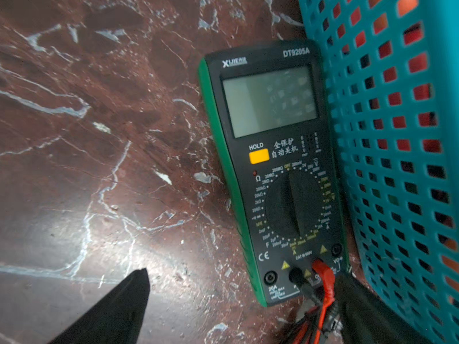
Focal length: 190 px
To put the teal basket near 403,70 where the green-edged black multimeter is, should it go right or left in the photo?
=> left
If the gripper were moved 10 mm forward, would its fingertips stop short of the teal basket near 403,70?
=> yes
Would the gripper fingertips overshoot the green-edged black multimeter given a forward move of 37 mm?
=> no
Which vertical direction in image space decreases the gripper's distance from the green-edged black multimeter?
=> up
